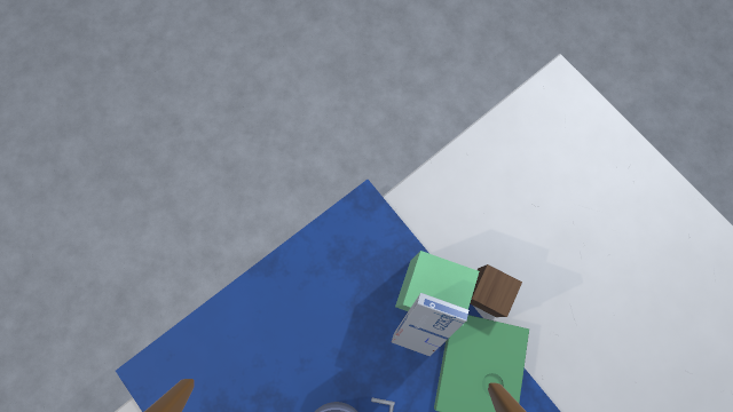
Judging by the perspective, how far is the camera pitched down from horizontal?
76 degrees
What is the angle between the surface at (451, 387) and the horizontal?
0 degrees
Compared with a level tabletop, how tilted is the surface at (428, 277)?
0 degrees
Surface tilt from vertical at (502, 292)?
90 degrees
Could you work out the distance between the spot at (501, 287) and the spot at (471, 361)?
8 cm
